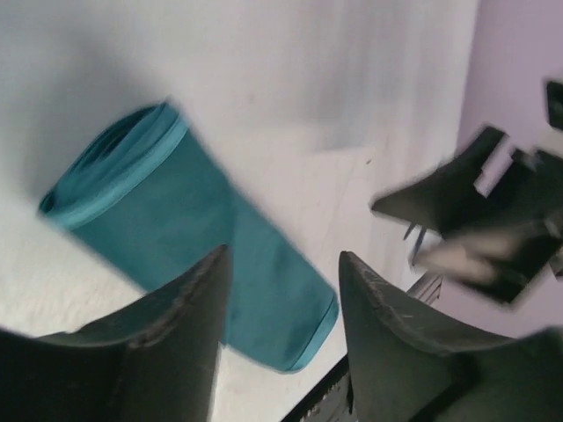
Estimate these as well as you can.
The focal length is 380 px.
Question: how far away is the point at (383, 391) from the point at (314, 48)
(in centimetres) Just the number.
Answer: 27.8

Question: what depth is the point at (188, 324) at
(in centimetres) Just the number.
Answer: 8.6

Question: Pick the nearer of the point at (305, 17) and the point at (179, 406).
Answer: point at (179, 406)

